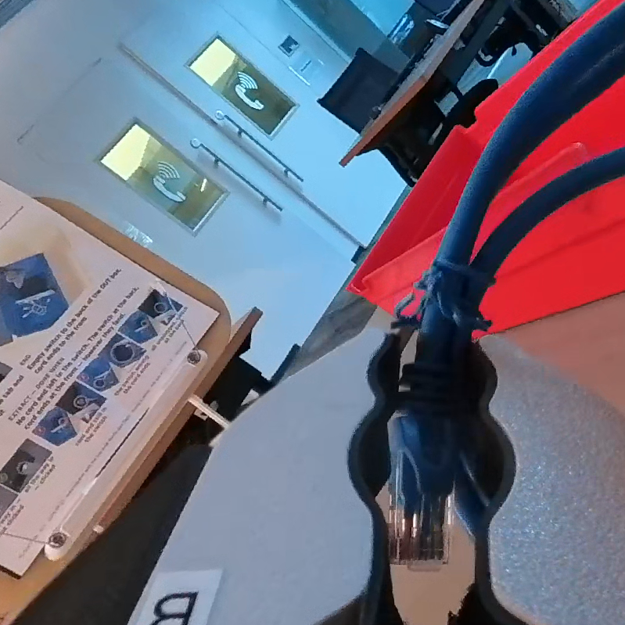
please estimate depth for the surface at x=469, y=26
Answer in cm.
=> 270.0 centimeters
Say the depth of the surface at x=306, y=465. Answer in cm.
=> 9.1 centimeters
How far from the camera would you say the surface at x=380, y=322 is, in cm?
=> 78.8 centimeters
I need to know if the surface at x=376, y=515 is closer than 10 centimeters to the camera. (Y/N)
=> Y
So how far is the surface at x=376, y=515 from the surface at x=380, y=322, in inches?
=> 28.1 inches
